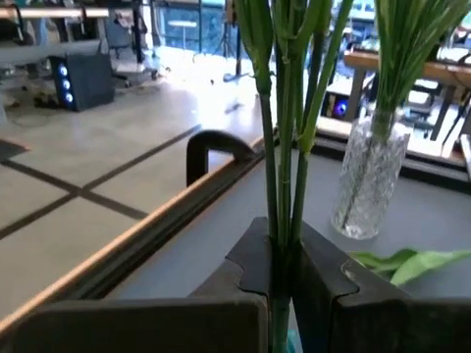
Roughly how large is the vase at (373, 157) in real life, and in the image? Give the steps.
Real size ≈ 12.9 cm
Edge pixels: (354, 237), (385, 114)
Apparent size = sqrt((385 - 354)^2 + (237 - 114)^2) = 127 px
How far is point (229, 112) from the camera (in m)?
3.226
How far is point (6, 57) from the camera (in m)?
2.535
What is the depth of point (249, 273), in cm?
6.8
